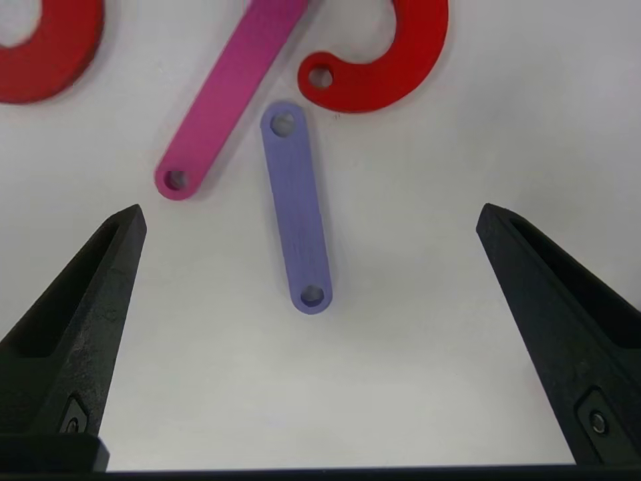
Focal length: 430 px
Q1. Which one's nearer, the spot at [520, 256] or the pink strip @ [234, 93]?
A1. The spot at [520, 256].

Q2. Find the real distance, not the image one, between the pink strip @ [234, 93] and the purple strip @ [296, 206].
A2. 5.0 centimeters.

Q3. Looking at this photo, what's the depth of the purple strip @ [296, 206]?
A3. 17.6 centimeters.

Q4. Which has more distance from the camera: the spot at [132, 194] or the spot at [456, 333]?
A4. The spot at [456, 333].

Q5. quick q: the spot at [398, 35] under 9 centimeters from the cam? True or false?
A5. False.

Q6. The spot at [603, 266] — depth?
A6. 20.5 centimeters.

Q7. Measure the spot at [132, 194] to the spot at [398, 35], straight line.
A7. 12.4 centimeters.

